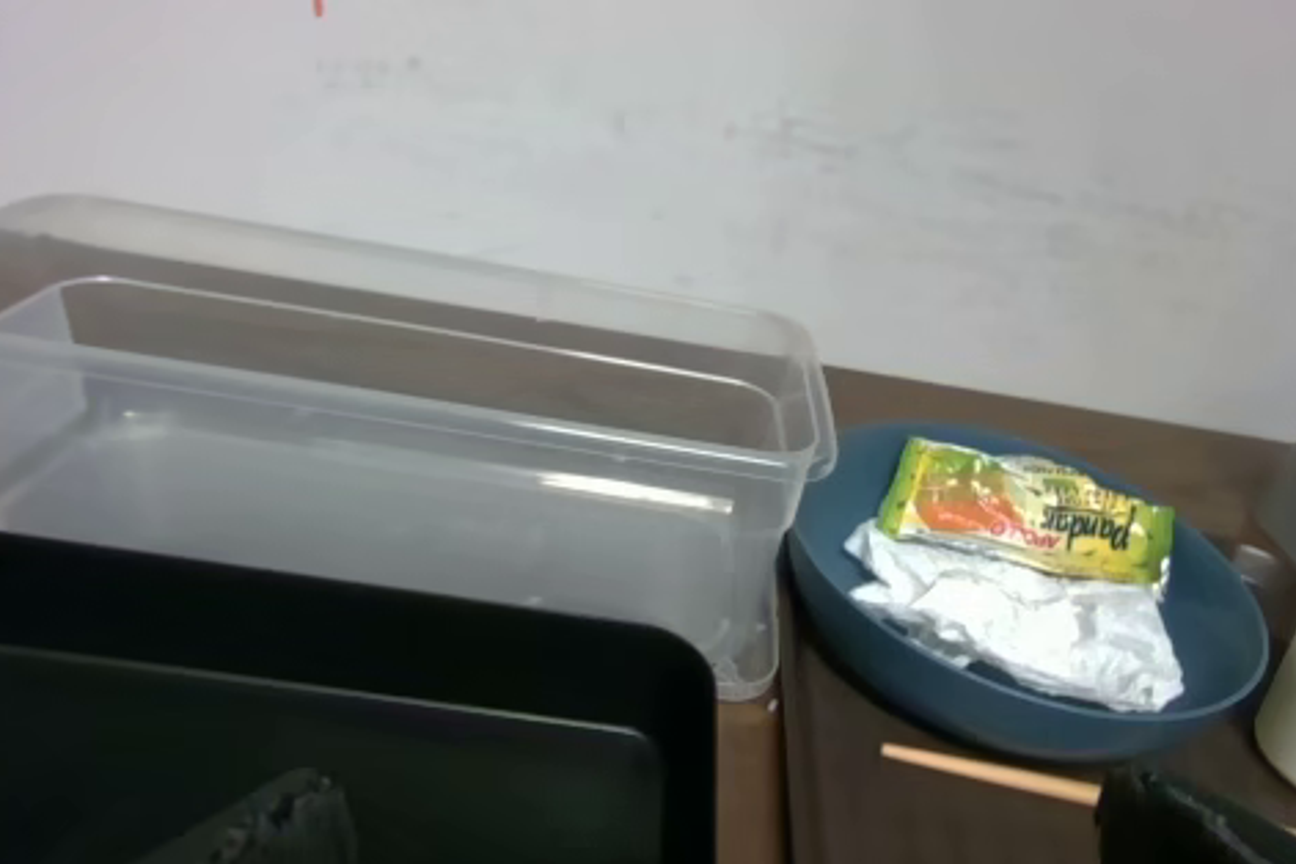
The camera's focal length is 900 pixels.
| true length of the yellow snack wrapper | 0.13 metres |
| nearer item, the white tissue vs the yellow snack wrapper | The white tissue |
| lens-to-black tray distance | 0.29 metres |
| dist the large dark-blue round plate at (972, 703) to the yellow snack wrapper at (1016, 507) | 0.16 metres |
